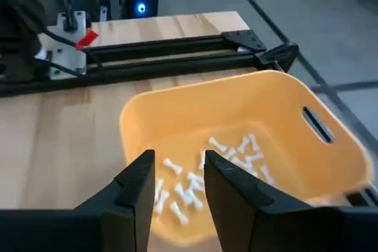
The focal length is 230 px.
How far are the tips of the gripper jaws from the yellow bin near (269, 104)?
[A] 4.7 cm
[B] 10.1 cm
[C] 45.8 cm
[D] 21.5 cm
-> [D]
